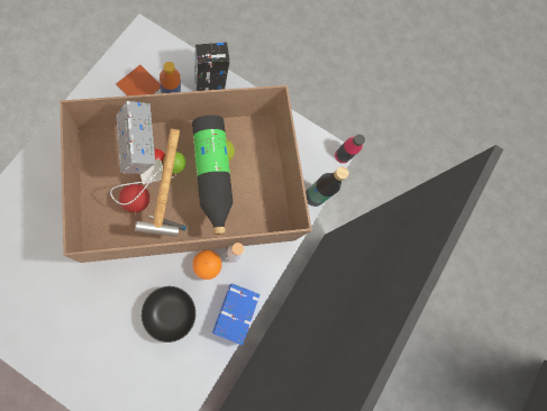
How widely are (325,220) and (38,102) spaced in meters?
1.614

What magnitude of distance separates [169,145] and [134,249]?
0.903 feet

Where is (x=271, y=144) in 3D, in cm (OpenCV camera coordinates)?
(-0.8, -18.5, 128.9)

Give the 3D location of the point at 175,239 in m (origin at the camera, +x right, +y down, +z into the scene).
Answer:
(-0.273, 0.096, 1.165)

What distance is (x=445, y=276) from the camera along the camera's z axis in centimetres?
229.0

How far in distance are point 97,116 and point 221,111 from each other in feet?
1.169

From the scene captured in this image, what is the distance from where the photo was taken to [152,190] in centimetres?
118.3

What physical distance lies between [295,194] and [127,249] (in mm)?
464

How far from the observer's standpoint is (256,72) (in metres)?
2.358

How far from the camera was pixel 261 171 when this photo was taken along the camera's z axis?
1262 mm

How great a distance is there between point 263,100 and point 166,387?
0.818m

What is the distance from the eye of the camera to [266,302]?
2.077 meters

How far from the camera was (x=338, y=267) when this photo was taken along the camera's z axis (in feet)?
5.225

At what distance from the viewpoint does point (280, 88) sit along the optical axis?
115.6 cm

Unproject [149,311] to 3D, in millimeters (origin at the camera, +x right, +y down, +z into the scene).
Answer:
(-326, 281, 1097)

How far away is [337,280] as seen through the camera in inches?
59.41

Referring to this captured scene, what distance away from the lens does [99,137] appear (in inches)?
46.75

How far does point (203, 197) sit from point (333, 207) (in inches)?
50.38
